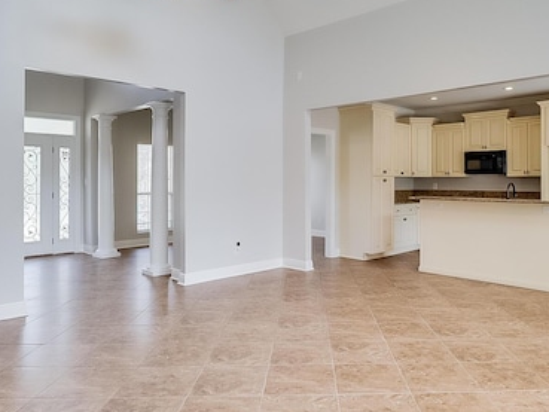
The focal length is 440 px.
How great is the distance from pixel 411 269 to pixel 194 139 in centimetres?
341

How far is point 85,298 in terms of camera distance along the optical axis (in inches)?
199

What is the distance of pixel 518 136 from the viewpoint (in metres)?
6.90

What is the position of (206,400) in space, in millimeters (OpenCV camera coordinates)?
(-367, 1084, 2592)

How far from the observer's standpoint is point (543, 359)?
9.55 feet

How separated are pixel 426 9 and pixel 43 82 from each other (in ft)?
20.5

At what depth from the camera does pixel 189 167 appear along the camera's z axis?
544 centimetres

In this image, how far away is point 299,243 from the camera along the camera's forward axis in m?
6.24

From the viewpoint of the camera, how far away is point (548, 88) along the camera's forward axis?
6.06m

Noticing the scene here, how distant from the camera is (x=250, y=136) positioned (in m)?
6.02

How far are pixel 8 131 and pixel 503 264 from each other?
5297 mm

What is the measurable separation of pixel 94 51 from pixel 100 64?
138 mm

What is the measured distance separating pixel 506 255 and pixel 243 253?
329 centimetres

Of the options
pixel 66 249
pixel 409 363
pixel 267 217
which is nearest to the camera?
pixel 409 363

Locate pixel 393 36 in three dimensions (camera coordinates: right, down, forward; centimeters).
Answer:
(139, -198, 498)

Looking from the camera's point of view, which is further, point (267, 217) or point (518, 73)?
point (267, 217)

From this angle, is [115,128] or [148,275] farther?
[115,128]

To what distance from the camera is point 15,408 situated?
103 inches

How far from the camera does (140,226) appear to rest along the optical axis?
9.19 metres

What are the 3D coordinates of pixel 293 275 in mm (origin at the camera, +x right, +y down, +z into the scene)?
(274, 905, 5839)

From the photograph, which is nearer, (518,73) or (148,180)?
(518,73)

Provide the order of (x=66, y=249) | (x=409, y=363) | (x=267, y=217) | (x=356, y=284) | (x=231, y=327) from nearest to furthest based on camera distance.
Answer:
(x=409, y=363) → (x=231, y=327) → (x=356, y=284) → (x=267, y=217) → (x=66, y=249)

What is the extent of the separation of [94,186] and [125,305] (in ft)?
13.0
